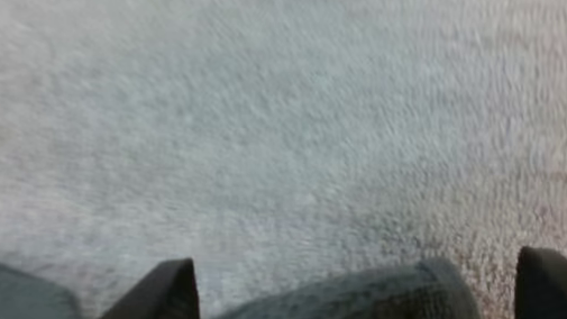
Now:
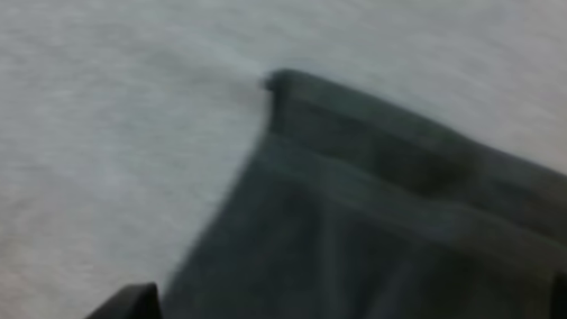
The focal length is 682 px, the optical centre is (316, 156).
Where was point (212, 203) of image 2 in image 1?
out of view
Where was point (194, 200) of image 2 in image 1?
out of view
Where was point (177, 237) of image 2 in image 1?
out of view
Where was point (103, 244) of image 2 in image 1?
out of view
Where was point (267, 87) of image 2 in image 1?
out of view
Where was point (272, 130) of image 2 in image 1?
out of view
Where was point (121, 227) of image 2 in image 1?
out of view
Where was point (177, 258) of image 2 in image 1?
out of view
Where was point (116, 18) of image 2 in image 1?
out of view
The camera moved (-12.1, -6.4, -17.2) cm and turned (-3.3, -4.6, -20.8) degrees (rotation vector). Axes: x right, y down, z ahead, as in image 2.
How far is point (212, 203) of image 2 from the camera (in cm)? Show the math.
Match in image 1: out of view, so can't triangulate
Depth by eye ≈ 47.2 cm
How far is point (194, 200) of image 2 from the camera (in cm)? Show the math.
Match in image 1: out of view, so can't triangulate
Depth by eye ≈ 47.5 cm
